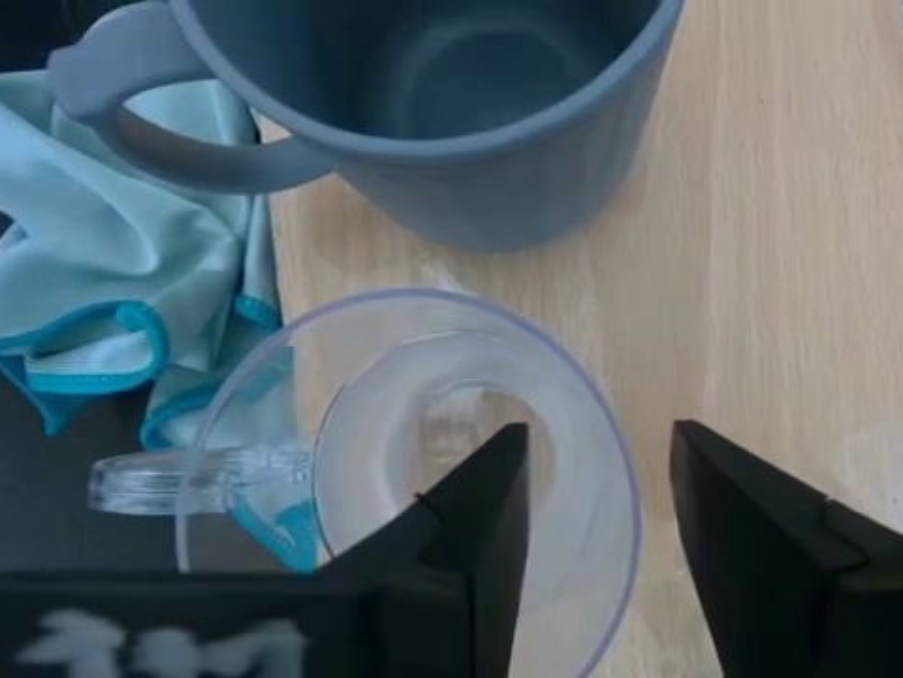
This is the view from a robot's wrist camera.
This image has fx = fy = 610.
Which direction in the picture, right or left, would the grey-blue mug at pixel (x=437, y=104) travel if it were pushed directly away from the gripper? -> left
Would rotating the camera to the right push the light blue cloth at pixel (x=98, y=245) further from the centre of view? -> yes
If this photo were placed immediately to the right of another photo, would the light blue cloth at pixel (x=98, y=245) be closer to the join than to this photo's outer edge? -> yes
